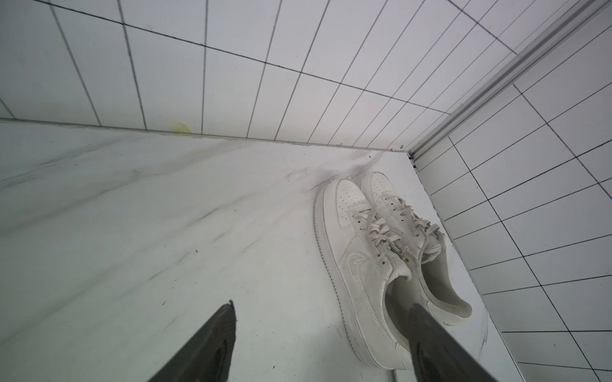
Prompt: Could you check which is nearer to the camera, pixel (194, 127) or pixel (226, 368)? Answer in a sentence.
Response: That would be pixel (226, 368).

Prompt: please estimate depth for pixel (134, 253)
Give it in centimetres. Answer in a sentence.
Response: It's roughly 24.1 cm from the lens.

Prompt: Depth reading at pixel (548, 81) (centimetres)? Answer in a sentence.
Response: The depth is 42.6 cm.

Prompt: Between pixel (260, 213) and pixel (305, 110), what's the distance (centimetres)? Tell me briefly.
Response: Estimated: 21.0 cm.

Prompt: Give me the range from the camera to pixel (260, 213). Give it in centimetres. Answer in a sentence.
Response: It's about 33.3 cm away.

Prompt: When you look at this picture and think about how far things are from the camera, which would you say is nearer, pixel (458, 208) or pixel (305, 110)? Tell me briefly.
Response: Should be pixel (305, 110).

Prompt: how far apart pixel (134, 253) and pixel (548, 81)
Give it in centimetres. Tell me briefly.
Response: Best guess: 74.5 cm.

Prompt: What distance separates pixel (194, 127) from pixel (458, 208) (centimetres)? Tell me briefly.
Response: Somewhere around 65.0 cm.

